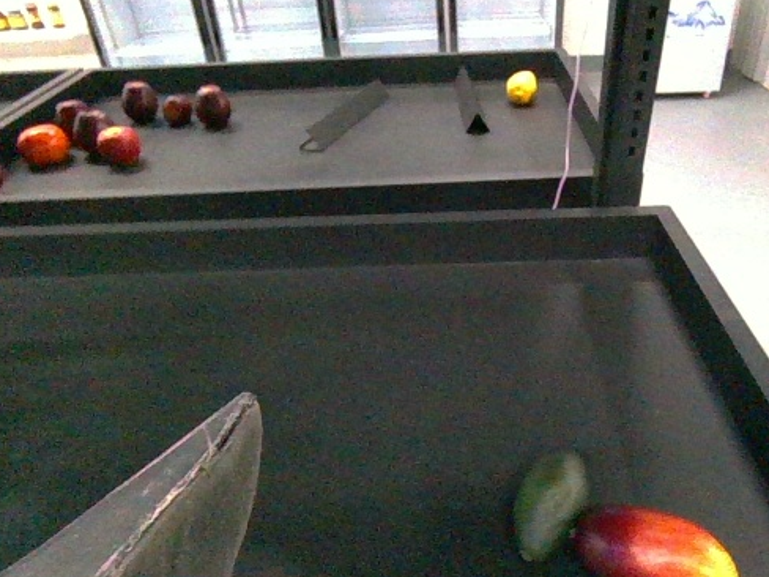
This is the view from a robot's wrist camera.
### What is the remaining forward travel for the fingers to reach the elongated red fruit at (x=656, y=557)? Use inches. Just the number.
8.7

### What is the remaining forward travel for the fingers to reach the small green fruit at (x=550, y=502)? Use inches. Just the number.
10.7

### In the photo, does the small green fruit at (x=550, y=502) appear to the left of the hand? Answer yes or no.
No.

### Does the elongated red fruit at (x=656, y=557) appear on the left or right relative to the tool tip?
right

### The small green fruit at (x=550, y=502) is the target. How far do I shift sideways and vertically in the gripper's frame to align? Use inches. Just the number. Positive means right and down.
(2.3, 13.3)

